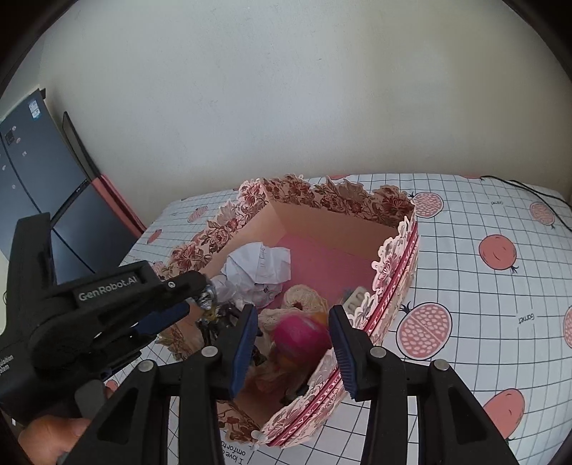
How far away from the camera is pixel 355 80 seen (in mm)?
318

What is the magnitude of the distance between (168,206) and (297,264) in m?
0.73

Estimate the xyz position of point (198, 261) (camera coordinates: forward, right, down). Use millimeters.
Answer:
(277, -123, 12)

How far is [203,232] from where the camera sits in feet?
0.89

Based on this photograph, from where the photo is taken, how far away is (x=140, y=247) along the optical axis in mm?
650

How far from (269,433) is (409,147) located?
0.51 m

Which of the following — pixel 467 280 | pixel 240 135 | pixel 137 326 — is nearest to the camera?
pixel 137 326

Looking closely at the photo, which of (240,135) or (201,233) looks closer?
(201,233)

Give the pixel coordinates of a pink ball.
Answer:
[302, 334]

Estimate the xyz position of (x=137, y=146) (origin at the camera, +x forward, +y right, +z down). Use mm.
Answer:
(727, -684, -476)

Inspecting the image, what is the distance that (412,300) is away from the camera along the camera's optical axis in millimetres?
226

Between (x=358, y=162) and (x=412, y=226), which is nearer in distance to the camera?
(x=412, y=226)

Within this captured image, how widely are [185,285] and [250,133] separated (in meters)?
0.50

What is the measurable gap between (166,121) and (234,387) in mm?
817

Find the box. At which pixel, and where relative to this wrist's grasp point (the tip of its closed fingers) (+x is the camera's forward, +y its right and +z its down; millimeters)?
(393, 250), offset (21, 76, -38)

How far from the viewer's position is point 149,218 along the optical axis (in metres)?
1.25

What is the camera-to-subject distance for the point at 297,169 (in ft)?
1.80

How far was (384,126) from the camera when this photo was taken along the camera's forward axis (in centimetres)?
37.1

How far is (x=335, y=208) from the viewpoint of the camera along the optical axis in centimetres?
25.8
